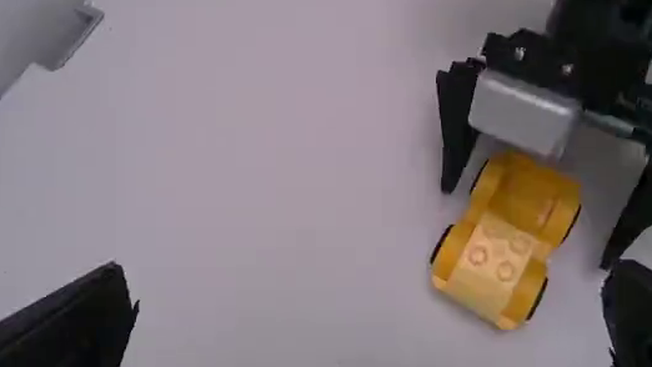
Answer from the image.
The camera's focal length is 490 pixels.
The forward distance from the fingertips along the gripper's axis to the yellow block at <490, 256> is 0.127m.
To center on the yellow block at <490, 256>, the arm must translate right.
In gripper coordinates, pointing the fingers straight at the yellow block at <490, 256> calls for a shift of 0.065m right and 0.109m down.
